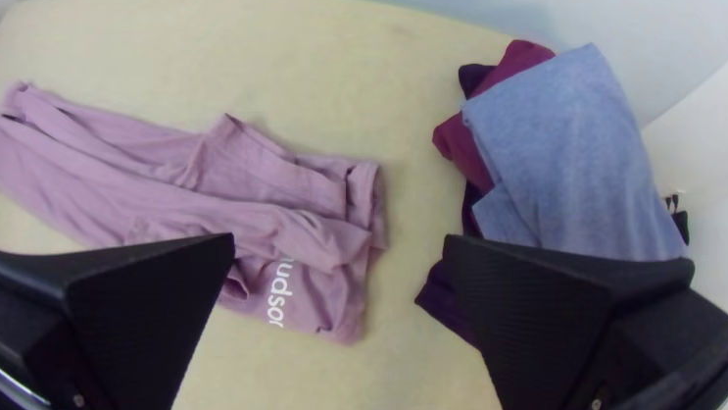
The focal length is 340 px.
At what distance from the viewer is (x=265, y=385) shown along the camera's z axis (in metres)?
0.254

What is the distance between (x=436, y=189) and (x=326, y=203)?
3.96 inches

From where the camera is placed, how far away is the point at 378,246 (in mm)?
278

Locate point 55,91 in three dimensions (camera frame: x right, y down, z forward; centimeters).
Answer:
(-42.6, -13.8, 29.6)

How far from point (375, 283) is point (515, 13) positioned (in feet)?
1.288

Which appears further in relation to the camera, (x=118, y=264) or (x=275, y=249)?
(x=275, y=249)

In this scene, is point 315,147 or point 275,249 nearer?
point 275,249

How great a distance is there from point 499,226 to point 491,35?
9.43 inches

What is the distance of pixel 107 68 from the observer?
0.307m

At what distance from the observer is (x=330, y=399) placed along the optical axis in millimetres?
255

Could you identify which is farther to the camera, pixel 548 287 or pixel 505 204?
pixel 505 204

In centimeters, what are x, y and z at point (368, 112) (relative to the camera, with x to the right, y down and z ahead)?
(0.5, -8.8, 31.2)

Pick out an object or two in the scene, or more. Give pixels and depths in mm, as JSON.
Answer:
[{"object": "t-shirt", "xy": [107, 169], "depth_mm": 271}]

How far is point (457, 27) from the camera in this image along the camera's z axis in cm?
34.1

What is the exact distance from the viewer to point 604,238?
195 millimetres

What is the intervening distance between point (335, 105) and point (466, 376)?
281 millimetres

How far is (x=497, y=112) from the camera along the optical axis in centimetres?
23.2

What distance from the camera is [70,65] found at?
0.306m
